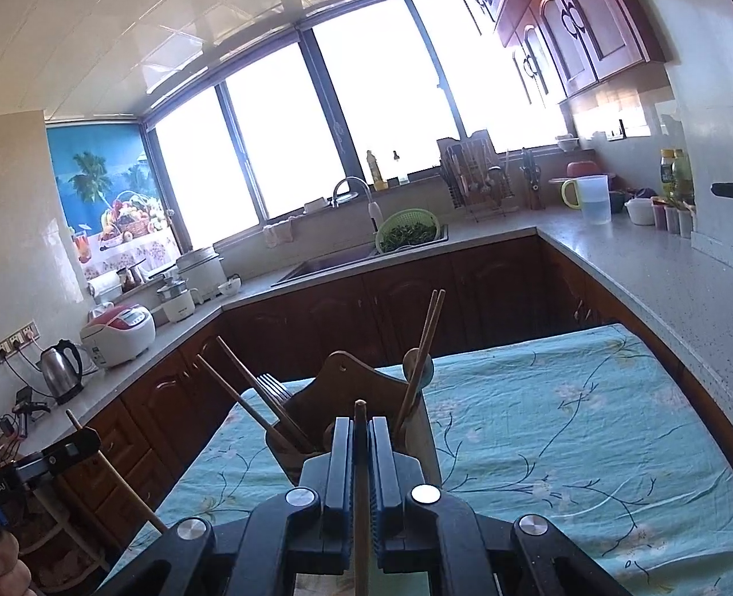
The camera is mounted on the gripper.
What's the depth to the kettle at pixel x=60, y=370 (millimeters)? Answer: 980 millimeters
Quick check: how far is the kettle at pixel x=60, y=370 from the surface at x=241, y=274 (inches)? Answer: 51.4 inches
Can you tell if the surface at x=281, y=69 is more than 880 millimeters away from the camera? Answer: yes
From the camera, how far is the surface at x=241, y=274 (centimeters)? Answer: 214.9 centimeters
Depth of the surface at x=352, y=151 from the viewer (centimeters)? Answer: 193.1 centimeters
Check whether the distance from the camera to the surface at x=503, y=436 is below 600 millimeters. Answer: yes
